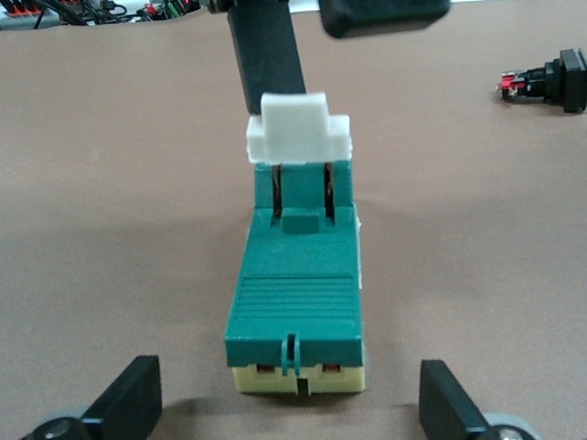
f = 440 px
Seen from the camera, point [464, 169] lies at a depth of 26.0 cm.
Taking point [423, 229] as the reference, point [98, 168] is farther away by 8.2 cm.
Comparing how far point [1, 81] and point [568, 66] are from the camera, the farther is point [1, 81].
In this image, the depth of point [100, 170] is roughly 29.5 cm.
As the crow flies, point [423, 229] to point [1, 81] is 47.6 cm.
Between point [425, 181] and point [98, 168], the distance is 21.1 cm.
